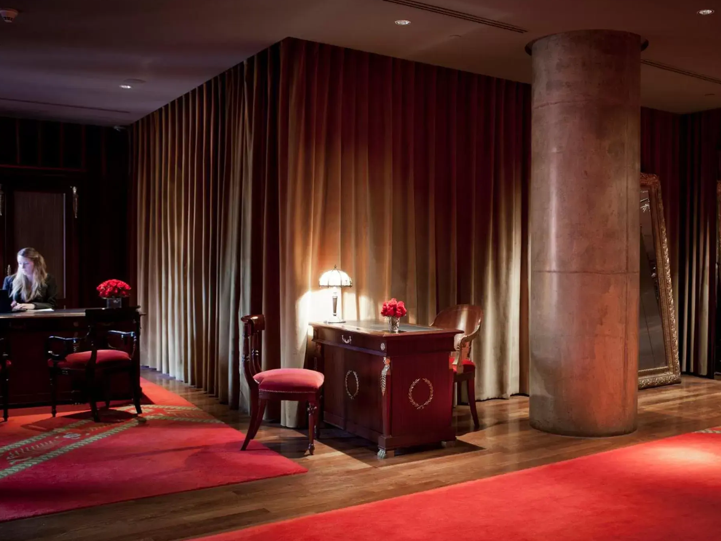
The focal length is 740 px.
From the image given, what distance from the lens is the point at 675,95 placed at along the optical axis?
27.4ft

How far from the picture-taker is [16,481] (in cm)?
471

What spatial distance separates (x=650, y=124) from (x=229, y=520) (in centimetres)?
739

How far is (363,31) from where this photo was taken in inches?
238

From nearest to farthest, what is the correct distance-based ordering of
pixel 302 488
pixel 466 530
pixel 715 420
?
pixel 466 530 → pixel 302 488 → pixel 715 420

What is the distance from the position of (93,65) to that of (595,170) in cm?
475

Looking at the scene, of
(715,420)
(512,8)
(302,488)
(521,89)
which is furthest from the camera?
(521,89)

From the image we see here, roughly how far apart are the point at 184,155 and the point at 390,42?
3184mm

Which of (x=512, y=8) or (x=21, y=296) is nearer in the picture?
(x=512, y=8)

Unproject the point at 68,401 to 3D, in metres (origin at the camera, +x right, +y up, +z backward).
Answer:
(-2.77, -1.24, -7.13)

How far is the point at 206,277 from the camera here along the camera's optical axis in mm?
7831

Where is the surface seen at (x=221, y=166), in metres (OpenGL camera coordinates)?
(-1.40, 1.04, -7.53)

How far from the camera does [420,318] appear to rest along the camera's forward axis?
7.10m

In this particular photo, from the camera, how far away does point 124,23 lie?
5835 mm

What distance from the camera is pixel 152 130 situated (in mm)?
9530

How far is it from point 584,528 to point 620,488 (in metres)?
0.80

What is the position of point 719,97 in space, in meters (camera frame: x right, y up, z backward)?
(4.11, 1.97, -8.44)

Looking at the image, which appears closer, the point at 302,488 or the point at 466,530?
the point at 466,530

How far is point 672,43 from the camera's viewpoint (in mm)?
6305

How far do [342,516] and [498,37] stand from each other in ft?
13.4

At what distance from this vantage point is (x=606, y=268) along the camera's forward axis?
5934mm

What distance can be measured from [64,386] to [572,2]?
5.57 metres

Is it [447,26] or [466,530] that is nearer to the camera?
[466,530]
